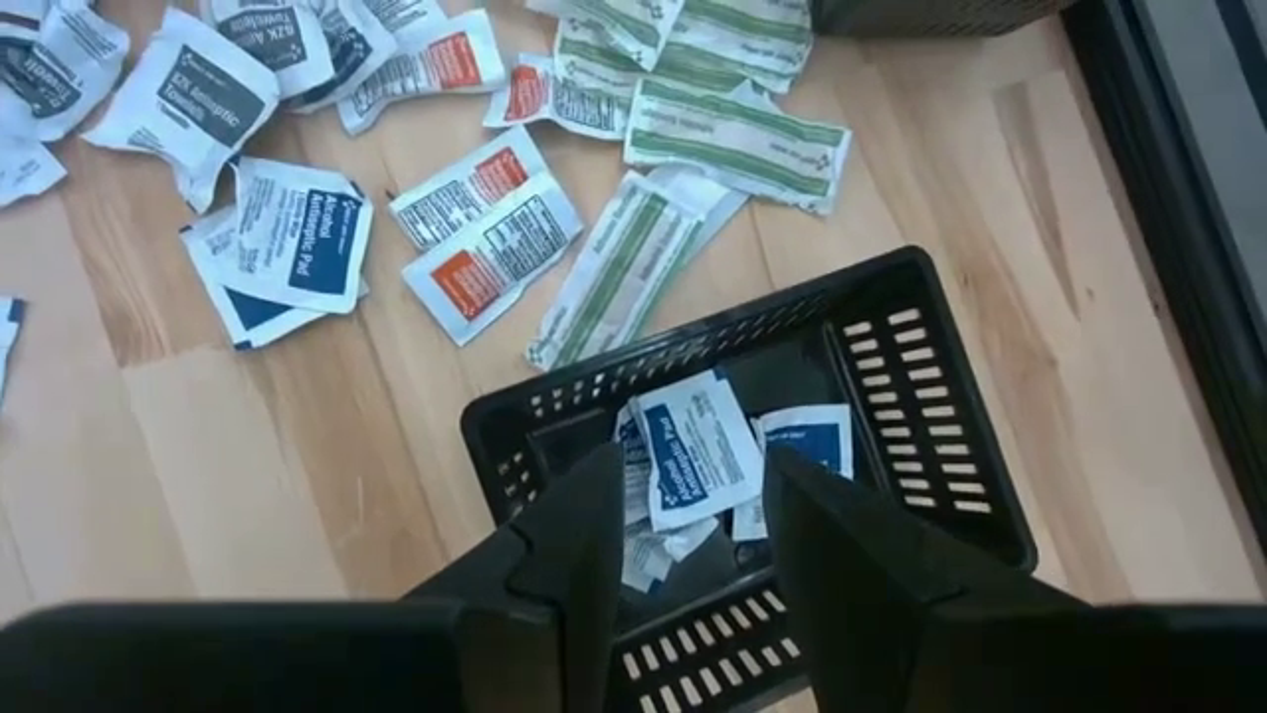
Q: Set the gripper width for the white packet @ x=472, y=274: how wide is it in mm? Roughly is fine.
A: 29 mm
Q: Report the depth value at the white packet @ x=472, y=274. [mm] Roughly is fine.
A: 229 mm
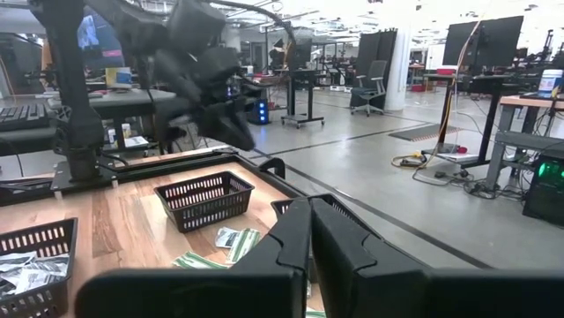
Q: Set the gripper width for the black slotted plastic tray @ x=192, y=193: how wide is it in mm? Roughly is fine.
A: 154 mm
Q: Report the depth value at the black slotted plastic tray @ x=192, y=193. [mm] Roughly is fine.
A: 582 mm
